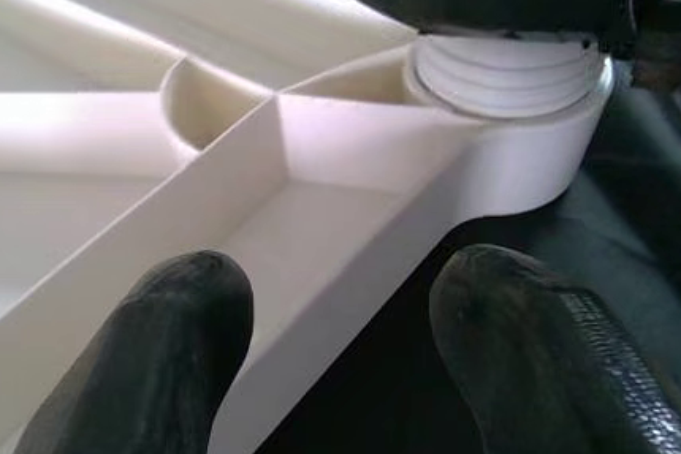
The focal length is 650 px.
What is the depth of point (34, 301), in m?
0.12
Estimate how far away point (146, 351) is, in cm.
6.7
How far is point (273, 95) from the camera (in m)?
0.16
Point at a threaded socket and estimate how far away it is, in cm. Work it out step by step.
Pixel: (510, 78)
Endpoints: (413, 75), (597, 80)
Span in pixels = √((597 - 413)² + (80 - 75)²) = 184 px
Actual span ≈ 4.6 cm
Distance from the camera = focal length · actual span / span in pixels = 650 · 4.6 / 184 = 16.2 cm
